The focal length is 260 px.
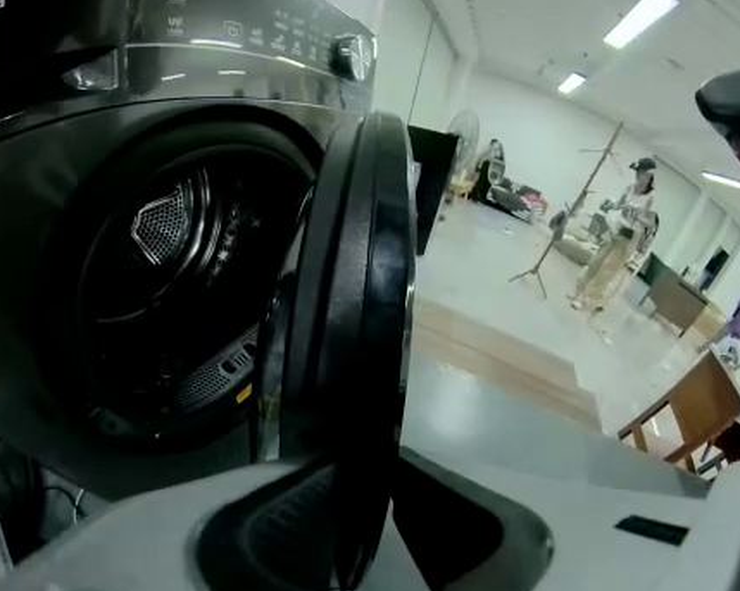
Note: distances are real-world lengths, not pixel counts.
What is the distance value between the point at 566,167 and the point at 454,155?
13.380 ft

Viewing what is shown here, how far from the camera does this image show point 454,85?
4106 millimetres

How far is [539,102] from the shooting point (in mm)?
3903

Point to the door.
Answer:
(351, 281)

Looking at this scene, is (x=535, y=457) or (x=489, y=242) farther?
(x=489, y=242)

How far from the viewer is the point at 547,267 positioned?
303.9cm

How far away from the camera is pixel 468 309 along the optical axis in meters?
1.855

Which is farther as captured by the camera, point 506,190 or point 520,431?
point 506,190

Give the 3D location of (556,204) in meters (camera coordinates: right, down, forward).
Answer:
(3.742, -1.918, 4.544)

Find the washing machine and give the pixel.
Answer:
(23, 107)

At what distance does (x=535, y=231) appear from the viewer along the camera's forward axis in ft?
14.611

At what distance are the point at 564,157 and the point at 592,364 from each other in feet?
15.102

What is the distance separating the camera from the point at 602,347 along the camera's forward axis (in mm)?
1797

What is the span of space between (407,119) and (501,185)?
2.810 meters

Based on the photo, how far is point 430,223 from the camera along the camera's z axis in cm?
225.4

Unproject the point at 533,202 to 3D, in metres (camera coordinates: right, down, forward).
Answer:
(3.324, -1.957, 4.734)

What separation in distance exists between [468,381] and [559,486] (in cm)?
56.7

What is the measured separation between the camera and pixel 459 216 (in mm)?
3998

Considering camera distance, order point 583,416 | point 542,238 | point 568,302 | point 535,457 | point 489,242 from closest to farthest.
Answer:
point 535,457
point 583,416
point 568,302
point 489,242
point 542,238
